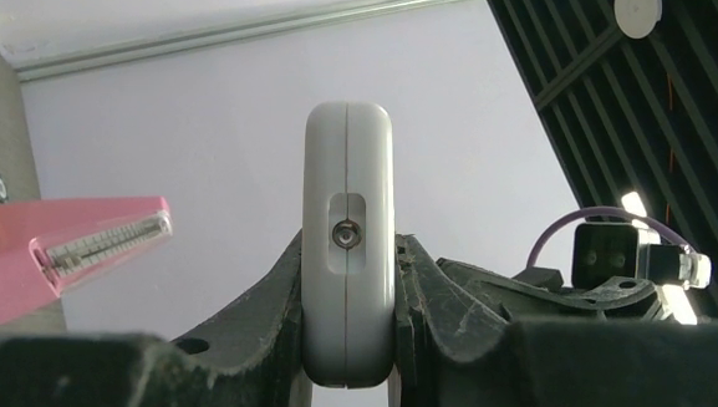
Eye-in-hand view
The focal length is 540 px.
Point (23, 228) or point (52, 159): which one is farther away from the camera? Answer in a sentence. Point (52, 159), it's more distant.
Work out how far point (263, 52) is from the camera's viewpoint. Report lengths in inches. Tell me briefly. Maybe 40.6 inches.
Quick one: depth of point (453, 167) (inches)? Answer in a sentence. It's about 40.6 inches away.
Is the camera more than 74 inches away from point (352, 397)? No.
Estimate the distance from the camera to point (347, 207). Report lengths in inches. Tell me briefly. About 3.9 inches from the camera.
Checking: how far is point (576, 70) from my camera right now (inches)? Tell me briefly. Depth: 97.8 inches.
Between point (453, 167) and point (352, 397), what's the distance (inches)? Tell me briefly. Looks like 17.9 inches.
